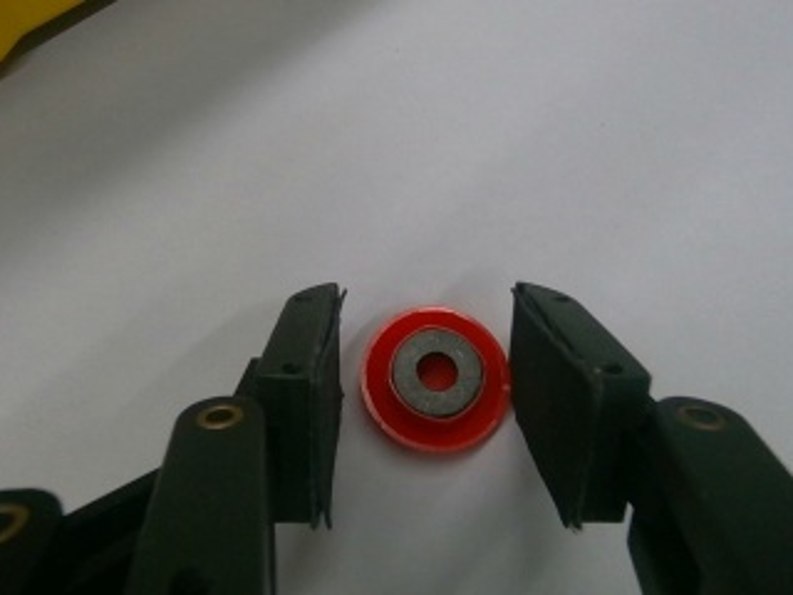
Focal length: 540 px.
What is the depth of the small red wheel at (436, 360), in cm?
10.7
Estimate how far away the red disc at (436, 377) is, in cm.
10.7
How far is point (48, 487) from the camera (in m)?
0.102
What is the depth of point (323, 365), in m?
0.076
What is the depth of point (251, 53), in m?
0.151
